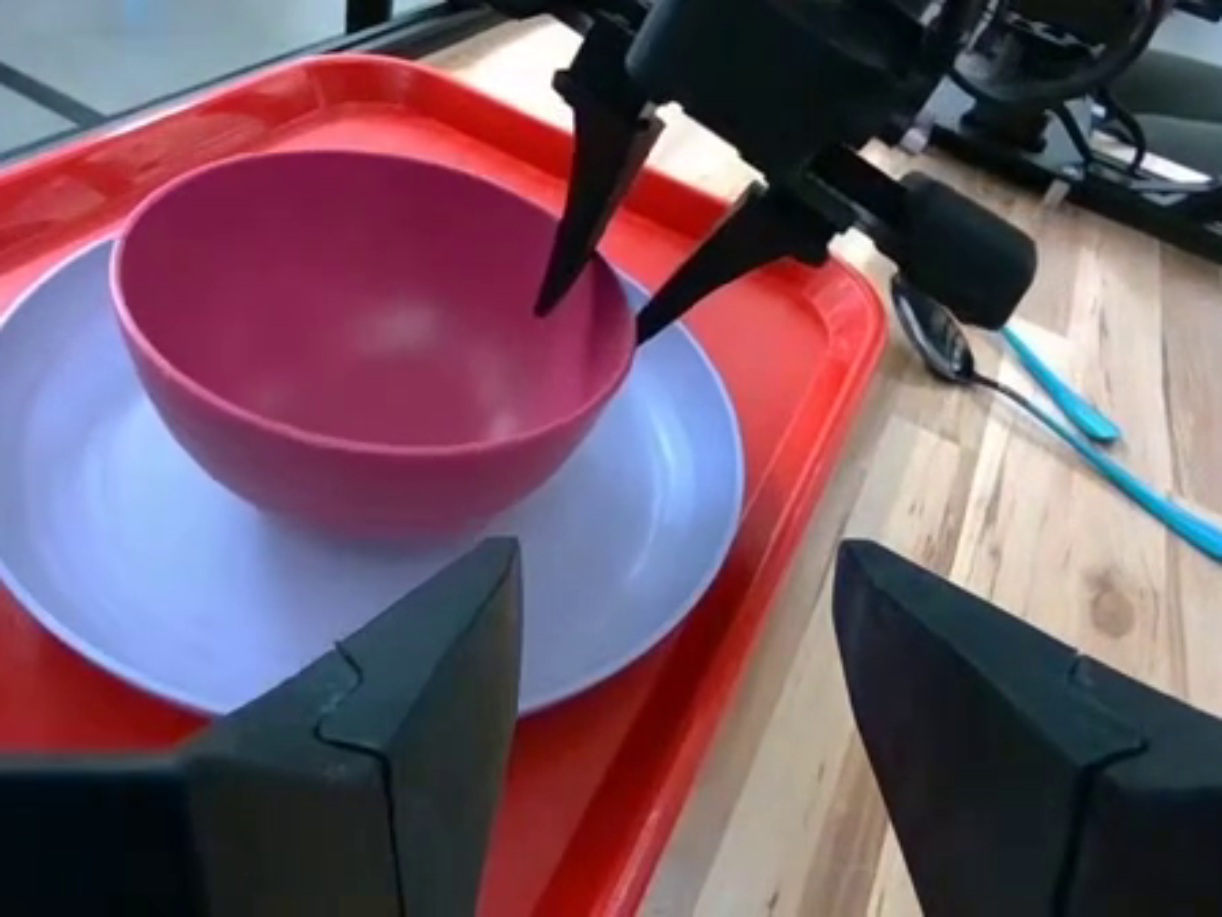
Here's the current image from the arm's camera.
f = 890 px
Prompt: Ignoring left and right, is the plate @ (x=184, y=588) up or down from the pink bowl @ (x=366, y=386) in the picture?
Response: Down.

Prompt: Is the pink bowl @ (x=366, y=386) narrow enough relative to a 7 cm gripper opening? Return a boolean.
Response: False

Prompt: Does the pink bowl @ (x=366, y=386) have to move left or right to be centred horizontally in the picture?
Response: Right.

